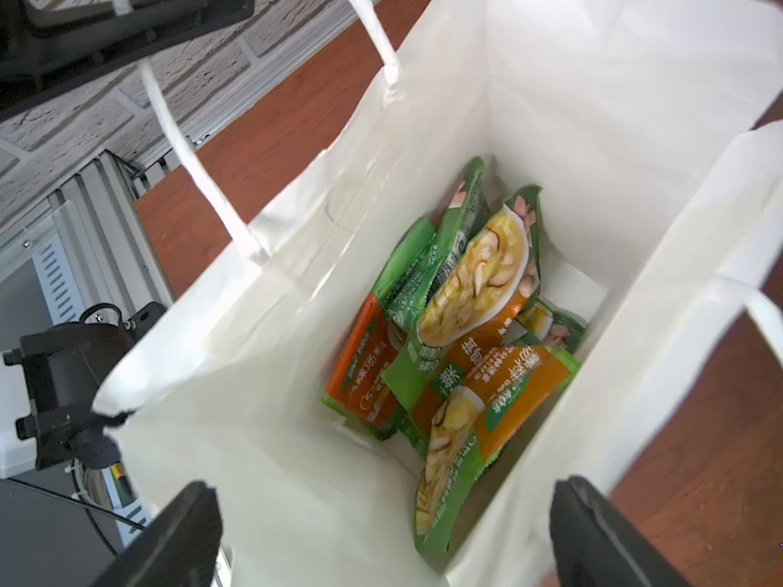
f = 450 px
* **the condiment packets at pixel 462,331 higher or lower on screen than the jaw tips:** higher
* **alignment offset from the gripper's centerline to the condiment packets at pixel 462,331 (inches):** 1.6 right; 2.7 down
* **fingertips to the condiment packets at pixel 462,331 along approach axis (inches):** 6.2
